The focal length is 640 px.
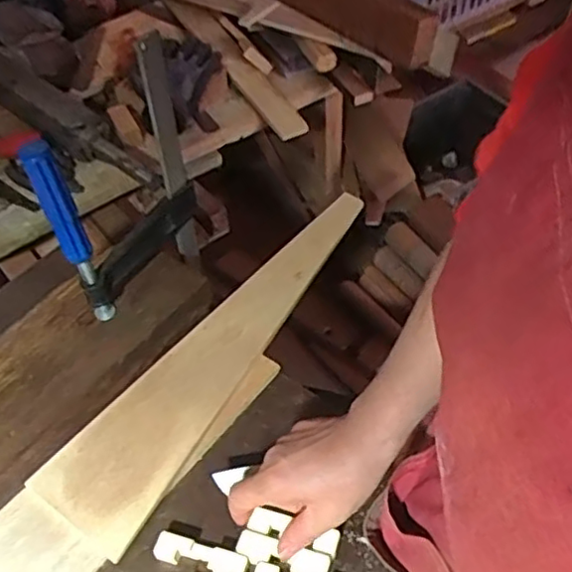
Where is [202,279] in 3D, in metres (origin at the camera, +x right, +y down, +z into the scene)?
(-0.086, -0.003, 0.668)

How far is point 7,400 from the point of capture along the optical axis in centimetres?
56.2

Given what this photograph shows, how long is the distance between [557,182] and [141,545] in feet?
1.46

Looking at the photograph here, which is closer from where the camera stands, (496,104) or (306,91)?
(306,91)

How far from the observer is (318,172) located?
5.366 feet

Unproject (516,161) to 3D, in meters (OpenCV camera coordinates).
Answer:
(0.089, -0.046, 0.256)

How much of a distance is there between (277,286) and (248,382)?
12.4 cm

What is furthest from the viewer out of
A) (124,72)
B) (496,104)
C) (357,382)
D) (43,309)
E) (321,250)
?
(496,104)

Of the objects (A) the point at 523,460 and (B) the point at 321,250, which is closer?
(A) the point at 523,460

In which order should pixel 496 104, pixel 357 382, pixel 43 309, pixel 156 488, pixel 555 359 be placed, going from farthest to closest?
pixel 496 104
pixel 357 382
pixel 43 309
pixel 156 488
pixel 555 359

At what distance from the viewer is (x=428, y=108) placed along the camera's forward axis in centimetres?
186.4

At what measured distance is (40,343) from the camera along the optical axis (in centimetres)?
60.5

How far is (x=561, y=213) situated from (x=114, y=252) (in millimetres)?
467

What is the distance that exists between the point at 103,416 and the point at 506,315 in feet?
1.50

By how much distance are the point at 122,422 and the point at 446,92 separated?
1567 mm

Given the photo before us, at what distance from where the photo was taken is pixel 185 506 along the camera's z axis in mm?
548

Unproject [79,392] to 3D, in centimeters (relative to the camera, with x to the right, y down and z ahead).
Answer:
(-18.5, 9.8, 57.3)

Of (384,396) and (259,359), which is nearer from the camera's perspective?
(384,396)

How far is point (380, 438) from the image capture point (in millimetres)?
449

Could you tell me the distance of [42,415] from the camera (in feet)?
1.82

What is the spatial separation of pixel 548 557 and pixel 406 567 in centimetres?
23.6

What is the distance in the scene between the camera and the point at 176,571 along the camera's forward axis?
0.51 meters

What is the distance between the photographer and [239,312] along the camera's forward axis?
676 mm
